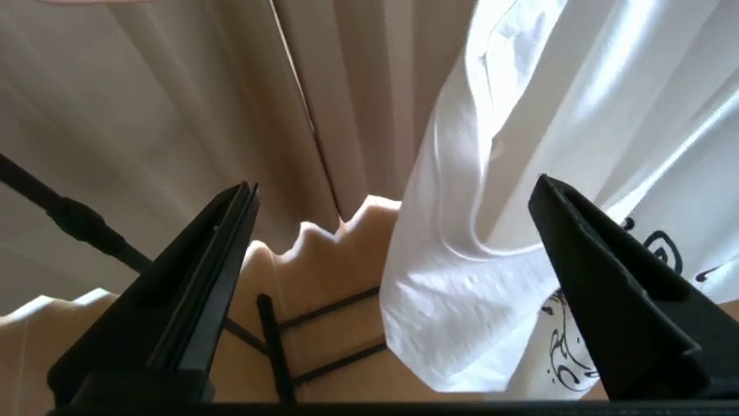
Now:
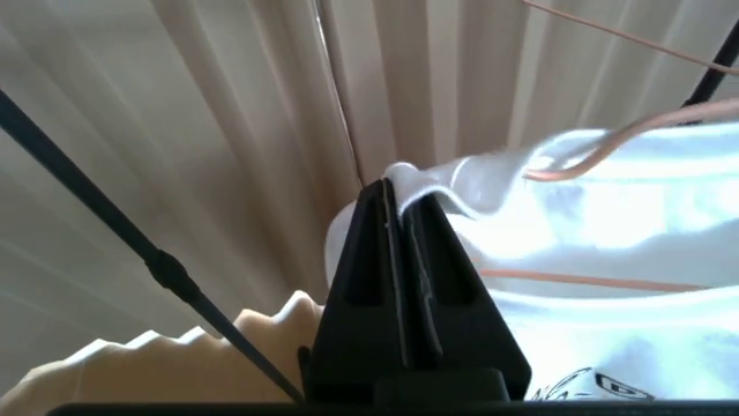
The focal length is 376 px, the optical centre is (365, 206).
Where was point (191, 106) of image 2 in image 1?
[102, 32]
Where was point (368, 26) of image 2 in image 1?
out of view
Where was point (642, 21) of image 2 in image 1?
out of view
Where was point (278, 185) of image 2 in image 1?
[220, 127]
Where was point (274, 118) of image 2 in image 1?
[206, 48]
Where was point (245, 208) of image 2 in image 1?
[185, 153]
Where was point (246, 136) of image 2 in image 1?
[176, 70]
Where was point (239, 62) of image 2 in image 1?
out of view
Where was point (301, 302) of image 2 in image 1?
[259, 251]
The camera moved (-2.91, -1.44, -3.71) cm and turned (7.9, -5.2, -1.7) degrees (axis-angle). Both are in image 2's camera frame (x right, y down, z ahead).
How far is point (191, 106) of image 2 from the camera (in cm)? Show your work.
In image 1: (102, 32)
Lens distortion: small
Without the rotation = (102, 32) rotated by (-7.9, 5.2, 1.7) degrees = (165, 93)
Shift in x = 165 - 191 = -26 px
Pixels from centre = 165 - 365 = -200 px
Depth = (focal length * move right - pixels from centre * move ahead) / shift = (376 * (-2.91) - (-200) * (-3.71)) / (-26) = (-1094.16 - 742) / (-26) = -1836.16 / (-26) = 70.6 cm
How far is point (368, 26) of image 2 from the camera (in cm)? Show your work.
In image 1: out of view, so can't triangulate
Estimated depth ≈ 68.3 cm
